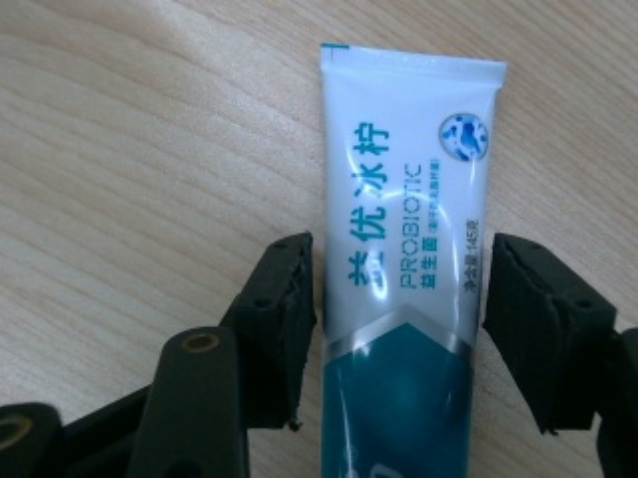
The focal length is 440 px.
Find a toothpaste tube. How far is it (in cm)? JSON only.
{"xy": [407, 100], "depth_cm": 10.3}
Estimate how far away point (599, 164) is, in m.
0.118
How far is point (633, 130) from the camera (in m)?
0.119
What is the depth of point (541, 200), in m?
0.117
